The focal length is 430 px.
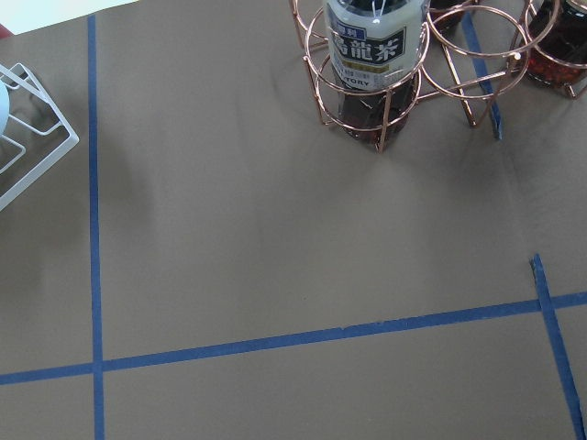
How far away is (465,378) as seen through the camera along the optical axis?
345mm

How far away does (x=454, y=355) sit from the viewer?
1.148ft

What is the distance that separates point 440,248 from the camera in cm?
37.0

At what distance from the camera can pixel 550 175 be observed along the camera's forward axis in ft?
1.204

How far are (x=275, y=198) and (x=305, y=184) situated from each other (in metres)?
0.032

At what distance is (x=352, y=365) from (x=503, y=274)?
0.484 ft

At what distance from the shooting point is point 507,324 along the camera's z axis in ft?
1.140

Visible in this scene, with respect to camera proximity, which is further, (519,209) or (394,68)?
(519,209)

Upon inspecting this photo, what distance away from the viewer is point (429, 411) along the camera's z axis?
344mm

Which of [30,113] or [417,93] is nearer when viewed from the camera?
[417,93]

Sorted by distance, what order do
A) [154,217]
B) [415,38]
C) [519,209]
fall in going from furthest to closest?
[154,217], [519,209], [415,38]

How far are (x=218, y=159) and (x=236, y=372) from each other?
0.205 m

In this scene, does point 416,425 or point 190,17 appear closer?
point 416,425

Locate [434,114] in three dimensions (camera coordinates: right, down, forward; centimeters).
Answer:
(13.1, -10.1, 39.8)

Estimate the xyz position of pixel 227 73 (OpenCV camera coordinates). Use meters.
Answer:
(-0.069, -0.156, 0.448)

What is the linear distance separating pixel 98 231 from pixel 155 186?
7.4 cm

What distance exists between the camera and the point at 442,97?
0.400 m

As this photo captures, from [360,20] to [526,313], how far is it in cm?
26.6

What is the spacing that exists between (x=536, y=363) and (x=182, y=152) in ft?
1.218

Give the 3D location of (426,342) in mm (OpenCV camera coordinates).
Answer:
(110, 100, 356)

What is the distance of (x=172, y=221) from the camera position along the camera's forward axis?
1.384ft

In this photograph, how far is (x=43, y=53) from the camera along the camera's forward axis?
0.500m

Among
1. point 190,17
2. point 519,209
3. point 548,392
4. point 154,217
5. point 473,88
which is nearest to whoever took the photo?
point 548,392
